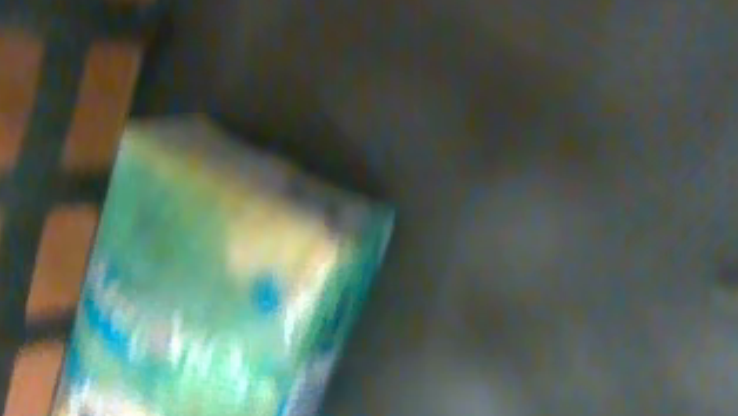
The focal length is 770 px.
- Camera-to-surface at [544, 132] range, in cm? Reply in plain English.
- The depth at the surface at [544, 132] is 13.9 centimetres.
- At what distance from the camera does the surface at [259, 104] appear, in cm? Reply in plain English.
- The depth at the surface at [259, 104] is 16.0 centimetres.
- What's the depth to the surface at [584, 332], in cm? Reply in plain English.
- The surface at [584, 332] sits 14.0 centimetres from the camera.
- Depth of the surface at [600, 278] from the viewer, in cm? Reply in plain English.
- From where the picture was taken, the surface at [600, 278] is about 13.8 centimetres away.
